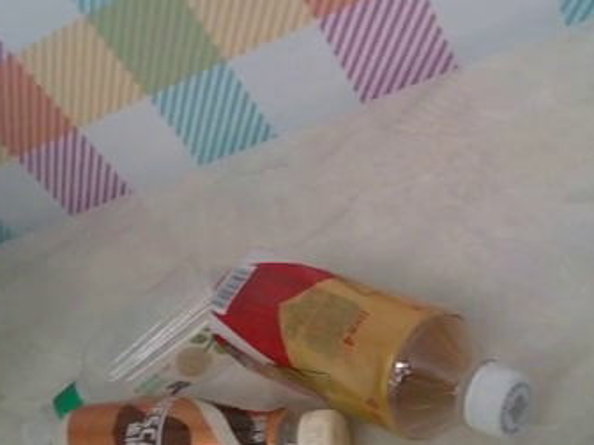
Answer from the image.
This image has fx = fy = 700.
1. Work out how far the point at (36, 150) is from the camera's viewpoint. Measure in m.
0.703 m
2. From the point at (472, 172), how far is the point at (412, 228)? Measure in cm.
5.7 cm
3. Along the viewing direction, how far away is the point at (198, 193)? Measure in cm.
63.2 cm
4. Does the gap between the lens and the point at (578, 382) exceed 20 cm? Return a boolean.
true
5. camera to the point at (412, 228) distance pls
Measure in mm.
455 mm
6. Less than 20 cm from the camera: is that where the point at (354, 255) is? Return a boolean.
false
